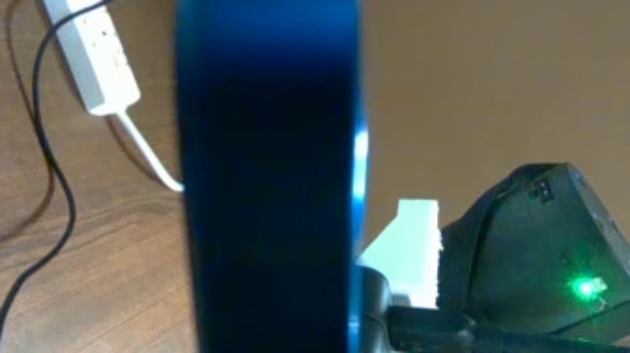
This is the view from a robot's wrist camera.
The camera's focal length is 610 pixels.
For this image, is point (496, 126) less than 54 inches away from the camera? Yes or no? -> Yes.
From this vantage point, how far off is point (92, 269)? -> Around 19.0 inches.
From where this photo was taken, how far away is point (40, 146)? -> Around 18.6 inches.
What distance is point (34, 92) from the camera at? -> Around 19.1 inches.
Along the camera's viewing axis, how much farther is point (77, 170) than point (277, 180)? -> Around 17.7 inches.
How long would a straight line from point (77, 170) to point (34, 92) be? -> Around 2.8 inches.
